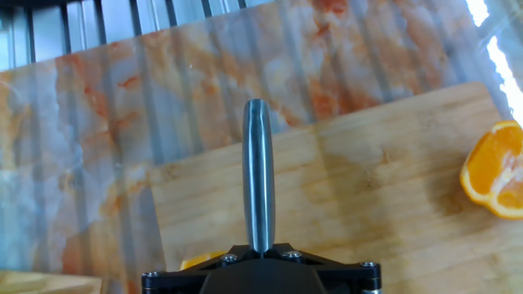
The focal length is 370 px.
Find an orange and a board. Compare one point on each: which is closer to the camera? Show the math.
Orange: pixel (491, 176), depth ≈ 30.2 cm
Board: pixel (374, 205), depth ≈ 33.2 cm
Compare the depths: 30.2 < 33.2
Closer: orange
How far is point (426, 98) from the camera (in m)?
0.360
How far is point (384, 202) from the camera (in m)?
0.332
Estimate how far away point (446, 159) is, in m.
0.341
